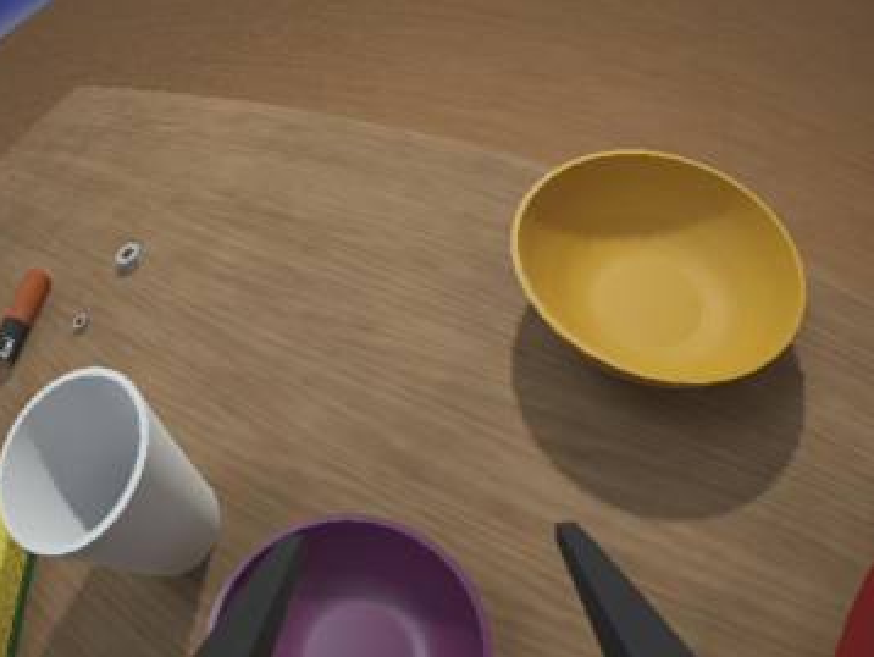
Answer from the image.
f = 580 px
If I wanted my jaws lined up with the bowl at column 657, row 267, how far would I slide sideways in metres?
Right 0.125 m.
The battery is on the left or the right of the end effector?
Left.
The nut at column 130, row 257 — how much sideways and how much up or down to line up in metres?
Left 0.191 m and up 0.082 m.
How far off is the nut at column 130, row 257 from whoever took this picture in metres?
0.346 m.
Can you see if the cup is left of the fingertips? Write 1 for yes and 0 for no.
1
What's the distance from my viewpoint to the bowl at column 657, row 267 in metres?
0.285 m.
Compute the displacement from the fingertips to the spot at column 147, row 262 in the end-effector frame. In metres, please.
Left 0.182 m, up 0.078 m and forward 0.217 m.
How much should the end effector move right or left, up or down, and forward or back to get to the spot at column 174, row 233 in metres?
Left 0.167 m, up 0.097 m and forward 0.231 m.
